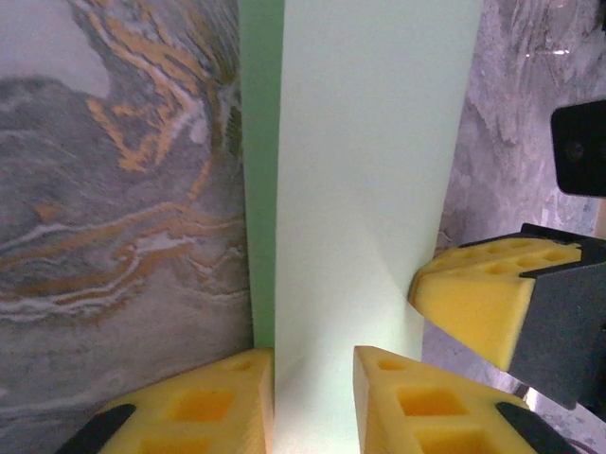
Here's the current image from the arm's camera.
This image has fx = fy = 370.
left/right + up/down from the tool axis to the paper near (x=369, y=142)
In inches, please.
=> right by 0.6, up by 1.9
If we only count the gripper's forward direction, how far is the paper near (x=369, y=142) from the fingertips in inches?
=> 1.4
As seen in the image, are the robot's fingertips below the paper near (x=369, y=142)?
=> yes
